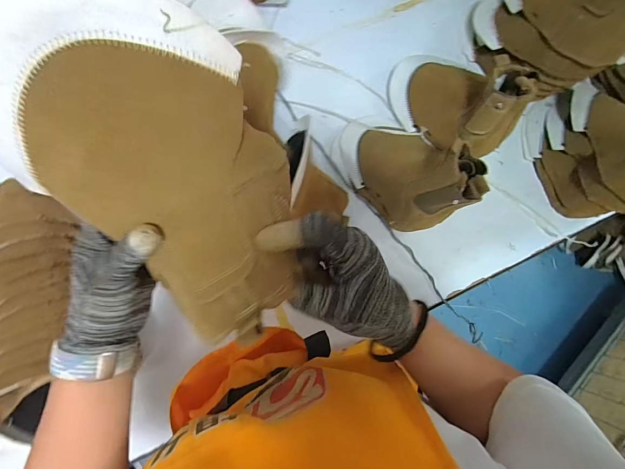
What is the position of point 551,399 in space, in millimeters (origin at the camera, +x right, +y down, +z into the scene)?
(194, 134, 273)

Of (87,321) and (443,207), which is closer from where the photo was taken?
(87,321)

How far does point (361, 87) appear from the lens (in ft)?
2.244

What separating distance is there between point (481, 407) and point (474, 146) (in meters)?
0.431

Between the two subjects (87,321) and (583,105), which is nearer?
(87,321)

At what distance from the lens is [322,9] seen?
2.389 feet

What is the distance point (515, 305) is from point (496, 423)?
4.712ft

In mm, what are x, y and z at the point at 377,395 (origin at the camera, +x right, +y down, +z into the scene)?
(52, 129, 269)

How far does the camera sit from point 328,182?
24.04 inches

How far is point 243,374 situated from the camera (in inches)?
16.22

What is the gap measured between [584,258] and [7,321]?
1963mm

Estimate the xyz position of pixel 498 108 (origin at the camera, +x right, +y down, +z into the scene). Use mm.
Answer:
(292, -197, 527)

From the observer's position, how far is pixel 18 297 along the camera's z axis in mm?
436

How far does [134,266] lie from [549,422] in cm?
34.1

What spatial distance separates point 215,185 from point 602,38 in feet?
2.148

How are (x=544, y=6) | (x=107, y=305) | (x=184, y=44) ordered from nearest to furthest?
1. (x=184, y=44)
2. (x=107, y=305)
3. (x=544, y=6)

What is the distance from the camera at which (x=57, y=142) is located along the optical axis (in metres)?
0.219

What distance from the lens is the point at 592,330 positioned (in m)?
1.409

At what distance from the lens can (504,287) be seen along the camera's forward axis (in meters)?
1.517

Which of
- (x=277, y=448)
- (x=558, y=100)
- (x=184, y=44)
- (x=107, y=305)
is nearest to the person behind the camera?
(x=184, y=44)

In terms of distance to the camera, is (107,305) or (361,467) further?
(107,305)

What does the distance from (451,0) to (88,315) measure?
894mm

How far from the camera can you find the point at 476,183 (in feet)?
1.643
